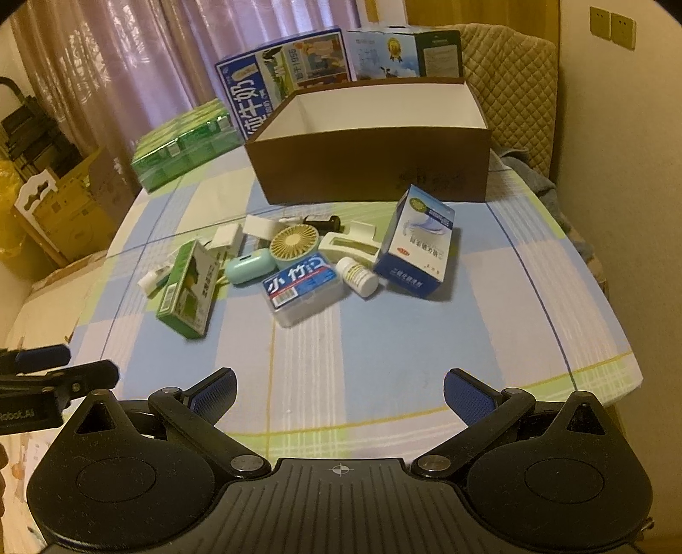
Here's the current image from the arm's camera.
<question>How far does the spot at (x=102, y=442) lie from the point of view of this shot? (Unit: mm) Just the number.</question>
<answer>52</answer>
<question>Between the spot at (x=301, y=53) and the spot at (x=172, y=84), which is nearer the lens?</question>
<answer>spot at (x=301, y=53)</answer>
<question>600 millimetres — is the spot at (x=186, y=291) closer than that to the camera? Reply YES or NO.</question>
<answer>YES</answer>
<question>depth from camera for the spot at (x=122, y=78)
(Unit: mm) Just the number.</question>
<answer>1114</answer>
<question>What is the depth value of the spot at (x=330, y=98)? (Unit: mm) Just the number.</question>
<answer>550</answer>
